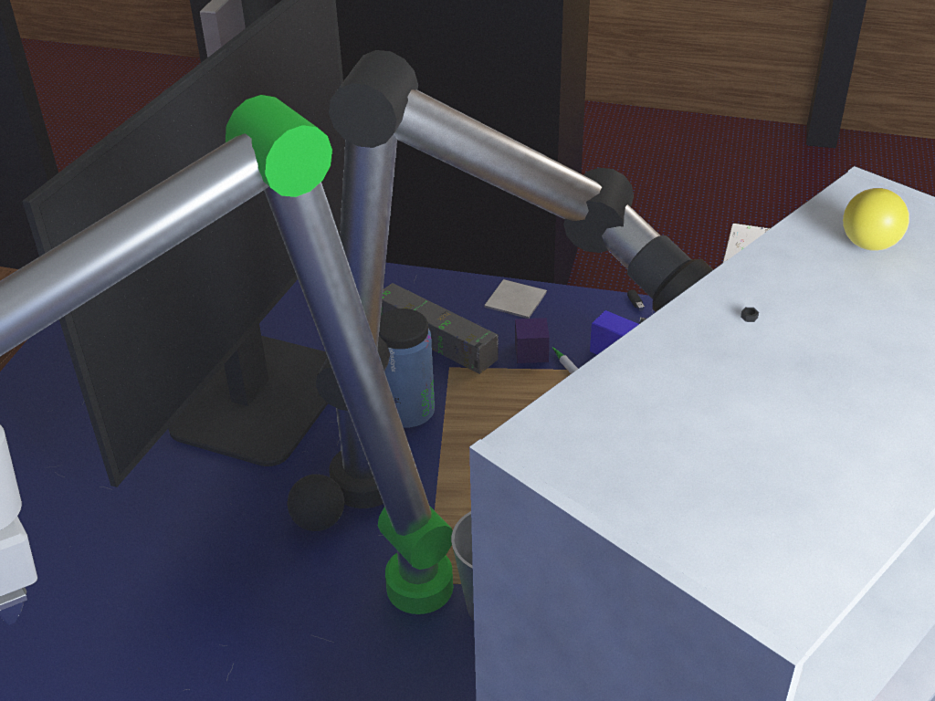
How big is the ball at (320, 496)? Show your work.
True size ≈ 6.3 cm
Endpoints: (295, 522), (335, 482)
Apparent size = sqrt((335 - 295)^2 + (522 - 482)^2) = 57 px
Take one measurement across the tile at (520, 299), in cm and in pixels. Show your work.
True size ≈ 6.8 cm
Endpoints: (493, 293), (537, 304)
Apparent size = sqrt((537 - 493)^2 + (304 - 293)^2) = 45 px
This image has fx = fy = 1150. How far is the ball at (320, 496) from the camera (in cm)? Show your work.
Depth = focal length * true size / apparent size = 1150 * 6.3 / 57 = 127.1 cm
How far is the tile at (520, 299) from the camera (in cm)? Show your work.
Depth = focal length * true size / apparent size = 1150 * 6.8 / 45 = 173.8 cm
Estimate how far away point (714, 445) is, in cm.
65.2
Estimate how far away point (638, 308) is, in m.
1.639
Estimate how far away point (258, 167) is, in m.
0.825
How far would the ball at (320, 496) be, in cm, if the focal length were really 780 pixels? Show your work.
Depth = focal length * true size / apparent size = 780 * 6.3 / 57 = 86.2 cm
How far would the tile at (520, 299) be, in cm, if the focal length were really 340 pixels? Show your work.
Depth = focal length * true size / apparent size = 340 * 6.8 / 45 = 51.4 cm
